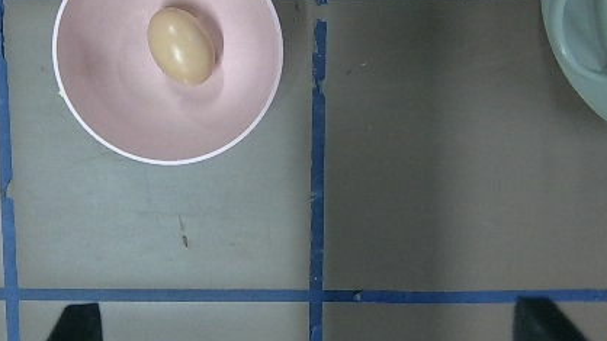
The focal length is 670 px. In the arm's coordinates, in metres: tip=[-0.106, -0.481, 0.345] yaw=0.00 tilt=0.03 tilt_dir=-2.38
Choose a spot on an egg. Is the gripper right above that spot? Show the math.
Egg: pixel (182, 42)
Where the gripper would land: (278, 94)
Error right in the picture ≈ -0.067 m
Error up in the picture ≈ 0.043 m
Picture right, in the arm's axes = (cos(yaw), sin(yaw)) = (cos(0.00), sin(0.00)) = (1.000, 0.000)
Picture up, in the arm's axes = (-sin(yaw), cos(yaw)) = (0.000, 1.000)
Move = error right * picture right + error up * picture up = -0.067 * (1.000, 0.000) + 0.043 * (0.000, 1.000) = (-0.067, 0.043) m
New position = tip + move = (-0.106, -0.481) + (-0.067, 0.043) = (-0.173, -0.438) m
Length of the move = sqrt((-0.067)^2 + 0.043^2) = 0.080 m
Lined up (within 0.02 m)? 0.080 >= 0.02, so no
